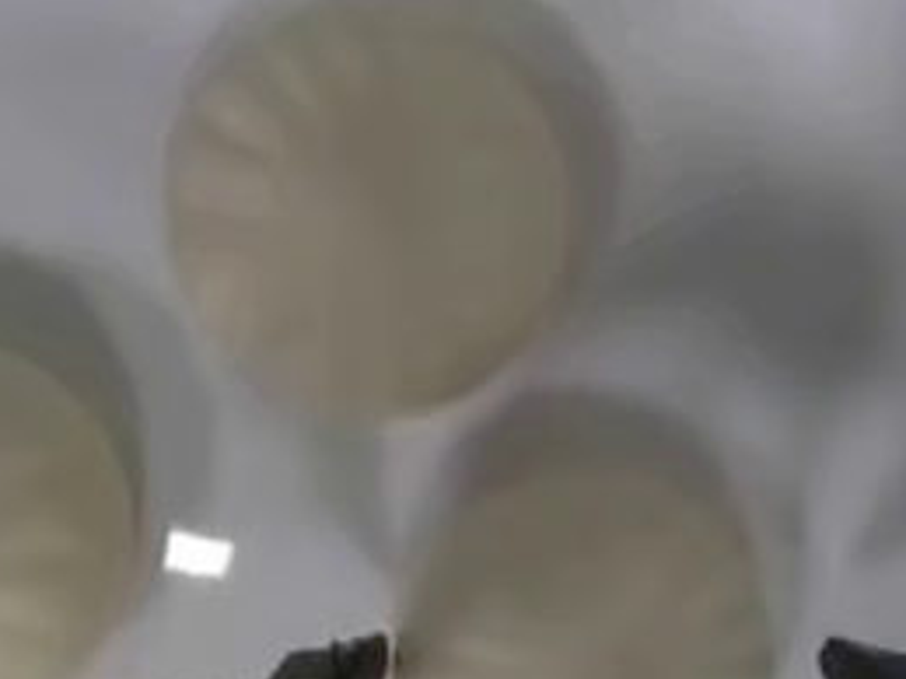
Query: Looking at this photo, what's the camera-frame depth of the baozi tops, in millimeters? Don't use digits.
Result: two hundred thirty-seven millimetres
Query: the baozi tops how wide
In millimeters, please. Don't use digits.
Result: eighty-four millimetres
